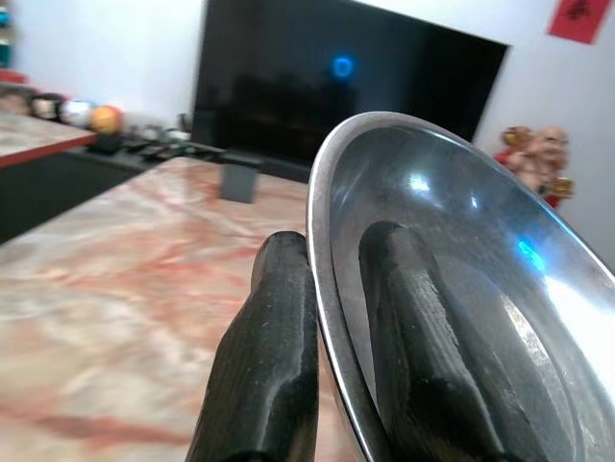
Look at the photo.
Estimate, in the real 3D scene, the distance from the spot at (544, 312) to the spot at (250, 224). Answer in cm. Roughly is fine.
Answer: 48 centimetres
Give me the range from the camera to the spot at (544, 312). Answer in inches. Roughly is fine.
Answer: 7 inches
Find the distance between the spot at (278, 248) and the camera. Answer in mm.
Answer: 87 millimetres
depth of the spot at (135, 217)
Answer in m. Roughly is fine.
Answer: 0.55 metres
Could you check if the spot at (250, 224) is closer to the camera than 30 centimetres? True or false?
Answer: false
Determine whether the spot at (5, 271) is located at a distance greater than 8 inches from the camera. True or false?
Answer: true
